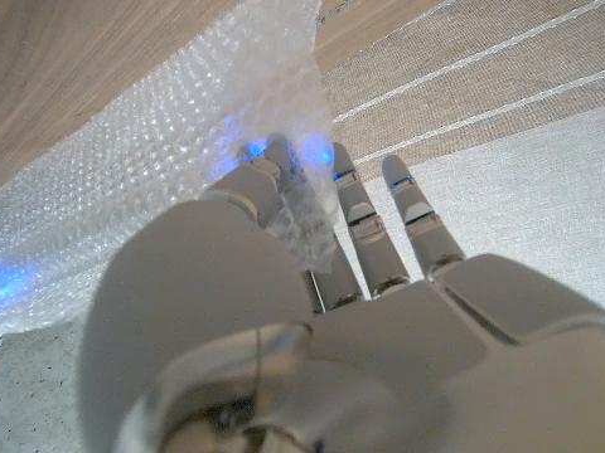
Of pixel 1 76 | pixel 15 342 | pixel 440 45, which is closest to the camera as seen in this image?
pixel 1 76

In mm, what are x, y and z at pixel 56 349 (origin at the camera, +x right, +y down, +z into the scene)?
(-626, 290, 749)

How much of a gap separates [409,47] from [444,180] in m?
0.282

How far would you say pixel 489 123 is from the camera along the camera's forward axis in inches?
23.06

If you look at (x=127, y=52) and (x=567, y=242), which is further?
(x=567, y=242)

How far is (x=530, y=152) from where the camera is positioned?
57.7 centimetres

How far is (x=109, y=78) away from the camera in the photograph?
0.990ft

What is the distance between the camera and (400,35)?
1.943 feet

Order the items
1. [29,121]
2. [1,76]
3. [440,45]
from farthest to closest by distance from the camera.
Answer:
[440,45] → [29,121] → [1,76]

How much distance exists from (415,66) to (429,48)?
0.123 feet

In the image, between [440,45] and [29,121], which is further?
[440,45]

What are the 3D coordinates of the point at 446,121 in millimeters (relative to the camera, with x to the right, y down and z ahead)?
(324, -216, 614)

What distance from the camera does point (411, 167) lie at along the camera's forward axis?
2.216 feet

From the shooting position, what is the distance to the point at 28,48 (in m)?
0.221

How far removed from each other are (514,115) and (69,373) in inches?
46.14

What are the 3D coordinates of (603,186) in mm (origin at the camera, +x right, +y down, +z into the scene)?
(626, -76, 548)

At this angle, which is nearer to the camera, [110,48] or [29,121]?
[110,48]

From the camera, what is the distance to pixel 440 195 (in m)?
0.674

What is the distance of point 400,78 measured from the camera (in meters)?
0.620

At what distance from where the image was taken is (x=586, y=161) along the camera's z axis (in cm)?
54.5

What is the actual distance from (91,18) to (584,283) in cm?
95.1

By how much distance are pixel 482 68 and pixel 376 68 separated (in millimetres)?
215

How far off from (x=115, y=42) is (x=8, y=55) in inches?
2.76
